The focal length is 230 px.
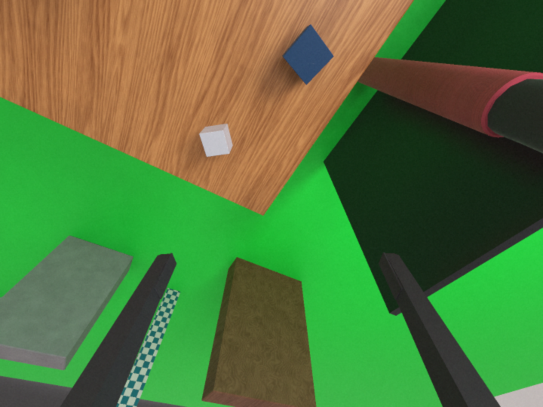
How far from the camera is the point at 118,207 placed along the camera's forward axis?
125.9 centimetres

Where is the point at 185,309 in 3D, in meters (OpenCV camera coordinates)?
(-0.705, 0.865, 1.840)

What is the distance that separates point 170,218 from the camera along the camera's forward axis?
51.14 inches

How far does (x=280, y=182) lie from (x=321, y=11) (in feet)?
0.826

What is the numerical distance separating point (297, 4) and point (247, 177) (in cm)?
25.7

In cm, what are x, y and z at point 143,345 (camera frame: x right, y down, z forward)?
(-76.6, 85.2, 135.1)

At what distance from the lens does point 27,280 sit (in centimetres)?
112.5

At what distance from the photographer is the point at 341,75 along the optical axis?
327 millimetres

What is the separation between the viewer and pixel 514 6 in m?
0.511

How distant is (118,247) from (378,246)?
1528 millimetres

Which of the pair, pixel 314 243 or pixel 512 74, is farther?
pixel 314 243

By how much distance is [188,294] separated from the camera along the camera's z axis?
1721 millimetres

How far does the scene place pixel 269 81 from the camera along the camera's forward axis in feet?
1.089

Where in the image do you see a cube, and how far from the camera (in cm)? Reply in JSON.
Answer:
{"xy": [308, 54], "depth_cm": 27.6}

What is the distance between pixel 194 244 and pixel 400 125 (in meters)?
1.246

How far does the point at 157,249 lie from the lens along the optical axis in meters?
1.448

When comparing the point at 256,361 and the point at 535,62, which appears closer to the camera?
the point at 535,62
